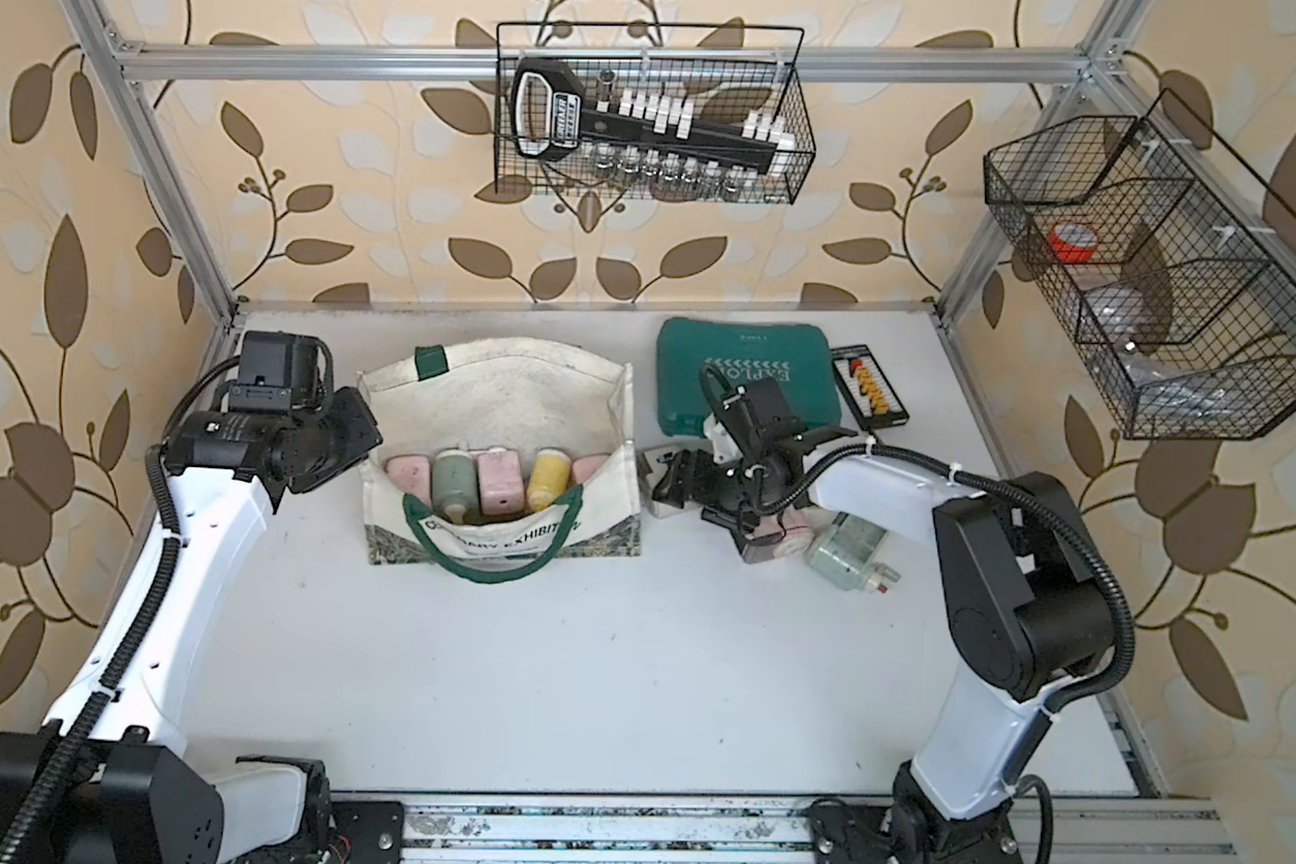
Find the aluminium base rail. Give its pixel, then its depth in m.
(490, 844), 0.763 m
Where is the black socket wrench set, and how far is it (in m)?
(617, 135), 0.865 m
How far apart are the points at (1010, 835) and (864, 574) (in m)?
0.275
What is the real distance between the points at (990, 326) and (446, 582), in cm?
91.0
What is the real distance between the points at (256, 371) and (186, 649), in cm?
22.4
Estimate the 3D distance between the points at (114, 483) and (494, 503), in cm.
48.9
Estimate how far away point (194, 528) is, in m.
0.494
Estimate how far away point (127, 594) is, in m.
0.461
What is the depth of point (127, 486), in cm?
97.4
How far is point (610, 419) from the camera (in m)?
0.824
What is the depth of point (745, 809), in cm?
78.0
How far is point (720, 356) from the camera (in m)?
1.097
